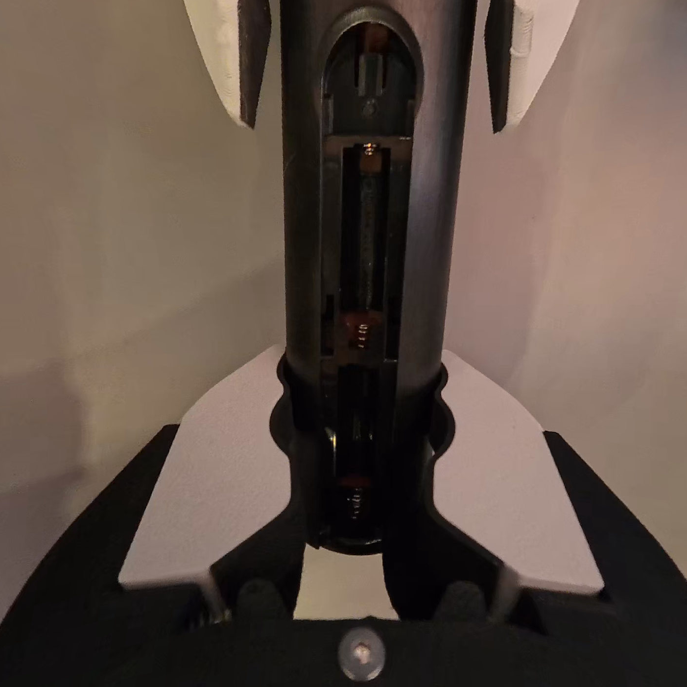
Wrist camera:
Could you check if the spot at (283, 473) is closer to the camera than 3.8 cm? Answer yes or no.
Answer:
No
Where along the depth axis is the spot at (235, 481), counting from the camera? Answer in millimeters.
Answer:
About 76 mm from the camera.
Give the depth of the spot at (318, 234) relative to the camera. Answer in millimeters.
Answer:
Looks like 98 mm.
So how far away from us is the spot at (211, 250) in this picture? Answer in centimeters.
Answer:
Around 20.5 cm.
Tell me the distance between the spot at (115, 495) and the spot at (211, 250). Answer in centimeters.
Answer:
About 15.2 cm apart.
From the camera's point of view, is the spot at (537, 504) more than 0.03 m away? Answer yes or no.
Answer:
Yes
